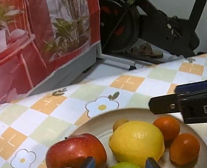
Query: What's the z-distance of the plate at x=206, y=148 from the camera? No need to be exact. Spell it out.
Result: nineteen centimetres
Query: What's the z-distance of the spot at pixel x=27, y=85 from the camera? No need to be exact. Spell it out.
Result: eighty-six centimetres
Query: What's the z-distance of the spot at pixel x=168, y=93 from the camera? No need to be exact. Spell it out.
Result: thirty-three centimetres
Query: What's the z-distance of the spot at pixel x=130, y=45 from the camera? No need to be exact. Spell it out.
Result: one hundred thirty centimetres
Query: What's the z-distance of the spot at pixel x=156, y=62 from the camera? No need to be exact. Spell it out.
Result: one hundred thirty-one centimetres
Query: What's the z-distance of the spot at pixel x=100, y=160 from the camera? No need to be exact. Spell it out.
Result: eighteen centimetres
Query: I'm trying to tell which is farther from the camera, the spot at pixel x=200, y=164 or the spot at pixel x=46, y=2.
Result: the spot at pixel x=46, y=2
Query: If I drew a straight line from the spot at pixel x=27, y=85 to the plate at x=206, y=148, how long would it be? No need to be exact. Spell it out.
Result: eighty-four centimetres
